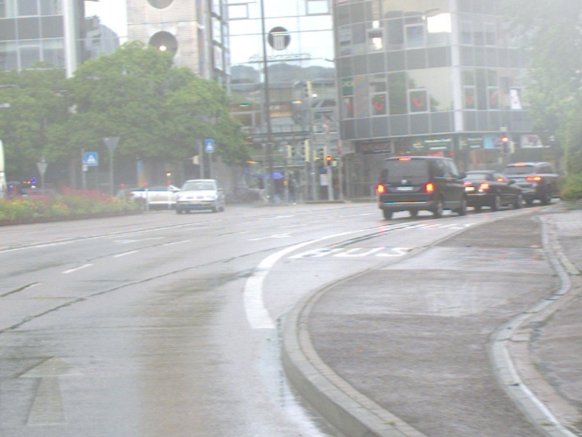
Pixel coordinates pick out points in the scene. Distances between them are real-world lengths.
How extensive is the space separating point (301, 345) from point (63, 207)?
59618 mm

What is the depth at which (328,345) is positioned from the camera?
1593cm

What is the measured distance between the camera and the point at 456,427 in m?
10.9

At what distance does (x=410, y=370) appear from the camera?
14028 millimetres

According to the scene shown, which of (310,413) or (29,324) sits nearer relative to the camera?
(310,413)

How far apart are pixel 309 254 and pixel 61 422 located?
24198mm

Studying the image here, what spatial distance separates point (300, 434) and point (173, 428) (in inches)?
34.5

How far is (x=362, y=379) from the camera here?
524 inches

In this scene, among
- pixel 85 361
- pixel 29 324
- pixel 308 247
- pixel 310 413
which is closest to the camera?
pixel 310 413

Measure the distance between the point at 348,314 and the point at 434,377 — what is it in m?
5.67

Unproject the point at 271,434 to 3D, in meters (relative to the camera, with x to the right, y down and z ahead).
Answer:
(-0.11, 1.26, 11.82)

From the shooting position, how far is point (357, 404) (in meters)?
12.2

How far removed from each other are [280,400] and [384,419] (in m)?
2.58

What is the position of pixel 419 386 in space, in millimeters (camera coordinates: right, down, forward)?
(822, 1067, 12874)

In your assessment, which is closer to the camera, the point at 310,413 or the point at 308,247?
the point at 310,413

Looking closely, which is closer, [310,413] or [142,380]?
[310,413]

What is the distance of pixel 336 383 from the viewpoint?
43.4 feet

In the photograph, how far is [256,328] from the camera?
65.5 ft

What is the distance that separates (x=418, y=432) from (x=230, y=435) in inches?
60.2

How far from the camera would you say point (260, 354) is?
56.1ft

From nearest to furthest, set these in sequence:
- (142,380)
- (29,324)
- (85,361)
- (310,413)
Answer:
(310,413) < (142,380) < (85,361) < (29,324)

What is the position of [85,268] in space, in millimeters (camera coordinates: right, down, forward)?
(-3461, 839, 33761)

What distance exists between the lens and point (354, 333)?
16994 millimetres
